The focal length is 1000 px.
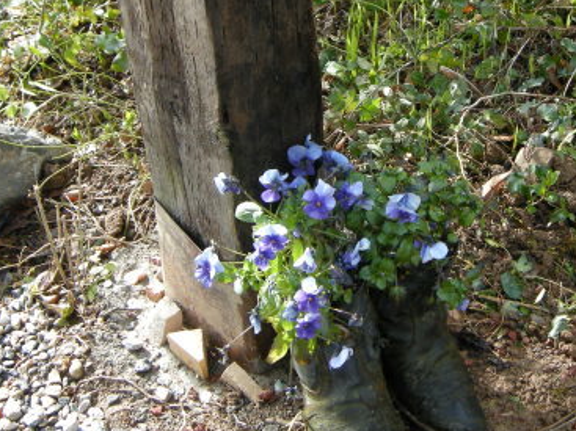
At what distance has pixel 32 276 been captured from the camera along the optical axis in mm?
2870

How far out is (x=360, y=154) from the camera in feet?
9.17

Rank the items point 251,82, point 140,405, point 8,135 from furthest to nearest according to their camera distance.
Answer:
1. point 8,135
2. point 140,405
3. point 251,82

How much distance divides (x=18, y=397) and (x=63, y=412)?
14cm

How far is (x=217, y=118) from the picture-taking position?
2049 mm

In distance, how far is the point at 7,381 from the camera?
8.53 feet

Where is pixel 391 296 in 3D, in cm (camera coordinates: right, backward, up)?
(23, -227, -18)

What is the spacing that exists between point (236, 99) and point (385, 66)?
1176mm

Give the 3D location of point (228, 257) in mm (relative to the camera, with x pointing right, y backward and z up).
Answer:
(-139, -2346, -98)

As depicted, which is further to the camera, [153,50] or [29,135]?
[29,135]

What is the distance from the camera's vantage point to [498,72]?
3.12 metres

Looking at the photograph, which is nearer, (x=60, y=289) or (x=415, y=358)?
(x=415, y=358)

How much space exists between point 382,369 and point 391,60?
1.15 metres

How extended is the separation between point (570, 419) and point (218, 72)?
1.16 m

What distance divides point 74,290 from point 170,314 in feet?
1.13

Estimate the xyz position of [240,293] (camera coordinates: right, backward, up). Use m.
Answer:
(-0.11, -2.29, -0.18)

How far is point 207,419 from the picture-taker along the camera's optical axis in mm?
2463

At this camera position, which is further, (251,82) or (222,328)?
(222,328)

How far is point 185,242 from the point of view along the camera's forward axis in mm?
2422

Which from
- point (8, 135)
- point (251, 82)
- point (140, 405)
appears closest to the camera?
point (251, 82)

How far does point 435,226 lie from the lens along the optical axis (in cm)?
226

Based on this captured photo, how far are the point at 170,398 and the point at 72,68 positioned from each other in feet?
4.49

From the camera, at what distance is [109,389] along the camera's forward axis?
2550 mm
